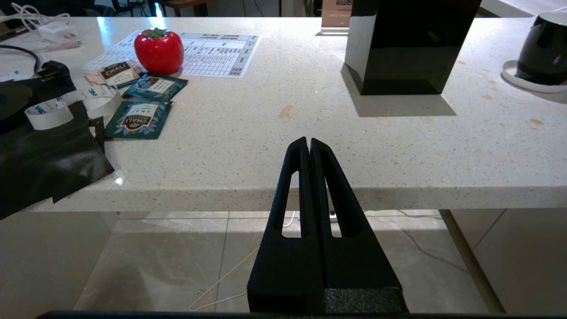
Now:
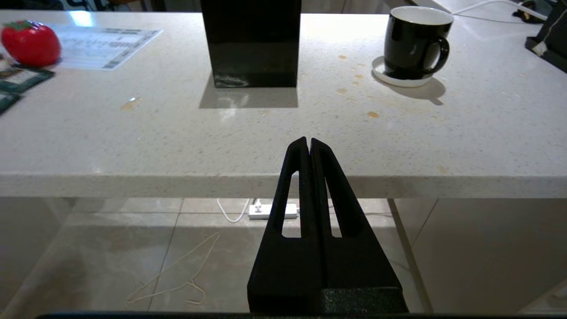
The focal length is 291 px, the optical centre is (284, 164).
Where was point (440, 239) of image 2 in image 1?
[514, 242]
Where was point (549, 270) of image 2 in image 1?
out of view
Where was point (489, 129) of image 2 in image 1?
out of view
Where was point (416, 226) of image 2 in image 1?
[479, 229]
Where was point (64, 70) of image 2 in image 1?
[192, 77]
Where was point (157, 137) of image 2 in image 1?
[340, 147]
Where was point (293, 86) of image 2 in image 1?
[438, 93]
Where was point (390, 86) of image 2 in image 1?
[531, 91]
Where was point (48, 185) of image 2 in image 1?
[250, 199]
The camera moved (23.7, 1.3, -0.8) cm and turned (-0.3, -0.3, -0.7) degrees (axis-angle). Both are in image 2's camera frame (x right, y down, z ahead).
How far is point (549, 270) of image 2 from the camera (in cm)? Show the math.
Match in image 1: out of view, so can't triangulate
Estimated depth: about 55.5 cm
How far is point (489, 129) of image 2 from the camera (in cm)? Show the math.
Match in image 1: out of view, so can't triangulate
Estimated depth: about 39.7 cm
